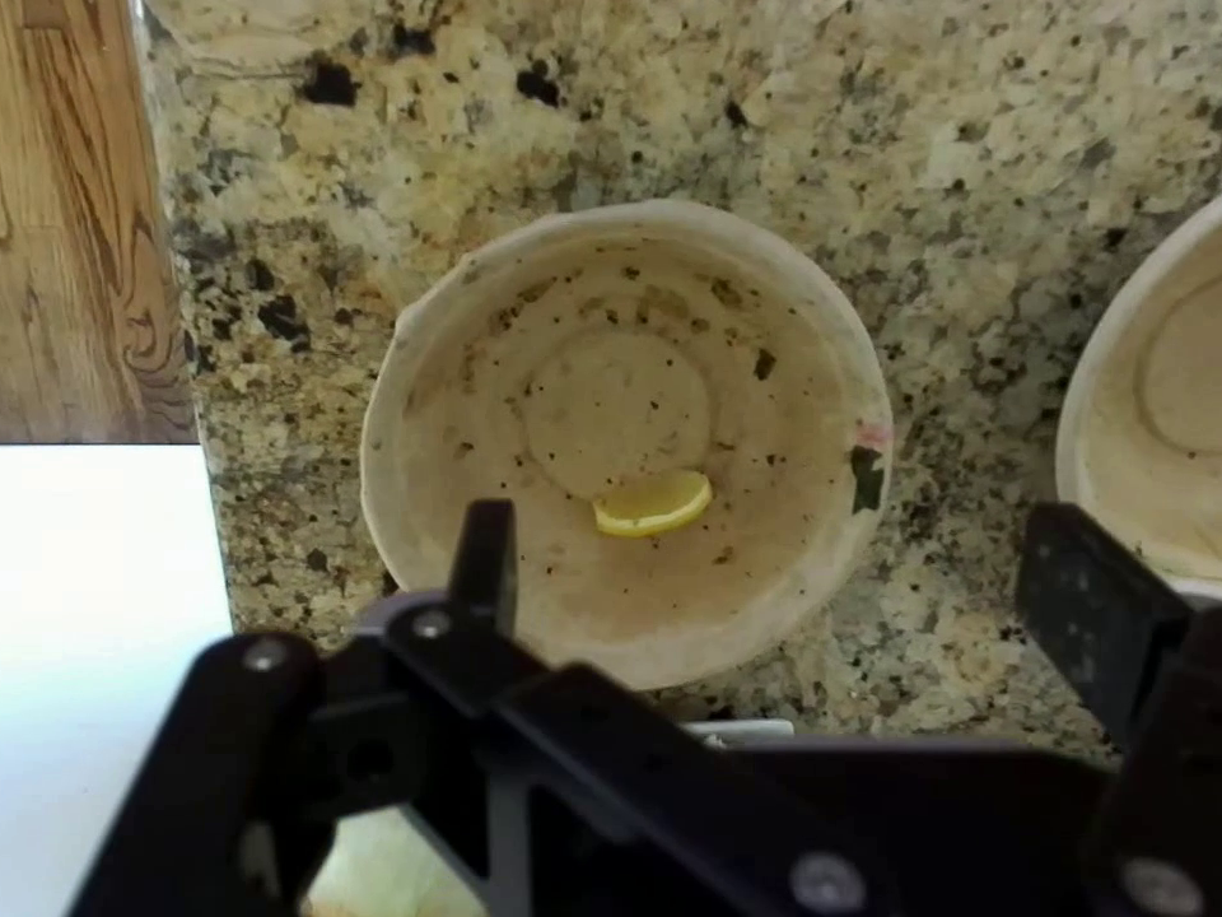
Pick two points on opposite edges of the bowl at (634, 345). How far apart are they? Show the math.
Actual size: about 20.1 cm
Edges: (387, 352), (877, 516)
Size in pixels = sqrt((877 - 387)^2 + (516 - 352)^2) = 517 px
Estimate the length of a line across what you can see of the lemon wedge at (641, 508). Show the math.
Actual size: about 5.3 cm
Edges: (595, 522), (710, 489)
Size in pixels = sqrt((710 - 595)^2 + (522 - 489)^2) = 120 px
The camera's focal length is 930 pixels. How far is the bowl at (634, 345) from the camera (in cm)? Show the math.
Distance = focal length * actual size / size in pixels = 930 * 20.1 / 517 = 36.2 cm
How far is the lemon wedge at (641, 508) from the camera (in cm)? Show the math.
Distance = focal length * actual size / size in pixels = 930 * 5.3 / 120 = 41.1 cm
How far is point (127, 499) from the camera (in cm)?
141.5
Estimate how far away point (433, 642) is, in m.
0.11
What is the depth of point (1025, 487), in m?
0.44
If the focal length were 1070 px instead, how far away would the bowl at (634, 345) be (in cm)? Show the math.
Distance = focal length * actual size / size in pixels = 1070 * 20.1 / 517 = 41.6 cm
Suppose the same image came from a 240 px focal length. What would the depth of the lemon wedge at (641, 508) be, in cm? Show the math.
Distance = focal length * actual size / size in pixels = 240 * 5.3 / 120 = 10.6 cm
